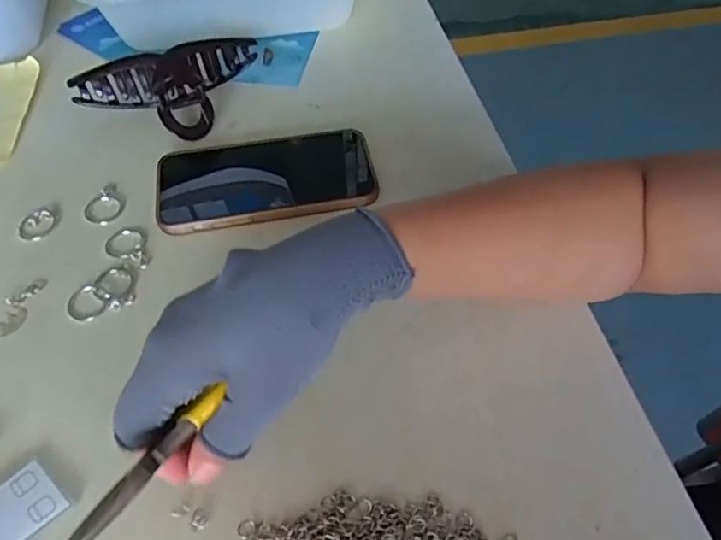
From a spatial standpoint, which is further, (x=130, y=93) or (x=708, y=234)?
(x=130, y=93)

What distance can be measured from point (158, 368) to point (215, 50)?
0.317 m

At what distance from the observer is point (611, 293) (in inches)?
12.98

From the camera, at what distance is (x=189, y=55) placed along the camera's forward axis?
0.465 metres

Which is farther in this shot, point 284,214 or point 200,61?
point 200,61

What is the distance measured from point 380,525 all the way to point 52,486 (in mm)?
159

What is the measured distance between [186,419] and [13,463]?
0.374 ft

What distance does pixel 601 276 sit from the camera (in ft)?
1.045

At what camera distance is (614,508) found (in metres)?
0.269

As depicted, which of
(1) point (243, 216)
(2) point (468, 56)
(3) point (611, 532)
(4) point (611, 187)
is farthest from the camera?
(2) point (468, 56)

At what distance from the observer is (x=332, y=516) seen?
0.891 ft

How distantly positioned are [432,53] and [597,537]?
1.343 feet

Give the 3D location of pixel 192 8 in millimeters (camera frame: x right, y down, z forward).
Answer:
(-140, -221, 498)

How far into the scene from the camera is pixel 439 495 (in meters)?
0.275

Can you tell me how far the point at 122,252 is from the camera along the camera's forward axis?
38.2 cm

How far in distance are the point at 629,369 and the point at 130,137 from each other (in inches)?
23.43

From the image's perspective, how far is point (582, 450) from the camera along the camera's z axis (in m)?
0.288

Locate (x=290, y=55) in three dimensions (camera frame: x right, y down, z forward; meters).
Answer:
(-0.062, -0.191, 0.521)

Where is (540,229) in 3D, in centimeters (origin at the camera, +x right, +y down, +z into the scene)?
(9.2, -2.1, 29.0)

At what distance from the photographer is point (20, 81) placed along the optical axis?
50.0cm

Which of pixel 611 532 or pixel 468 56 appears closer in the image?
pixel 611 532

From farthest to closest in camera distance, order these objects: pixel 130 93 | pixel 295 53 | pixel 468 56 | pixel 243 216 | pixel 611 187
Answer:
1. pixel 468 56
2. pixel 295 53
3. pixel 130 93
4. pixel 243 216
5. pixel 611 187

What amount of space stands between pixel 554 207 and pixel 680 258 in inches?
3.18
